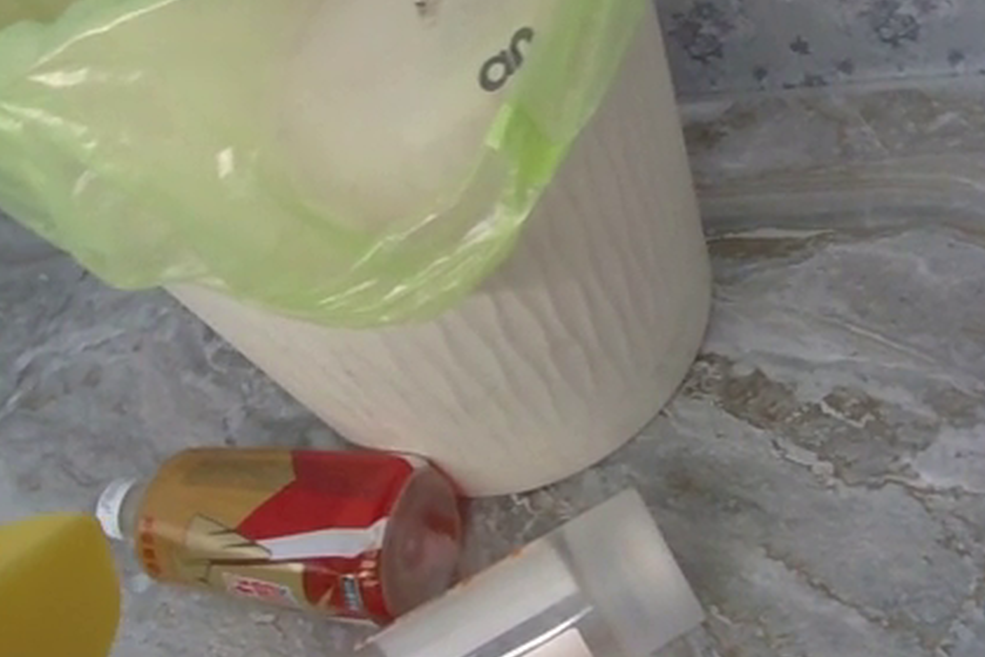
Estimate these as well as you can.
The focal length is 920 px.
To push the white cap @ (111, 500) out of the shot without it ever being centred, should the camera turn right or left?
right

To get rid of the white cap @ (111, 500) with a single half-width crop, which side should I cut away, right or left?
left

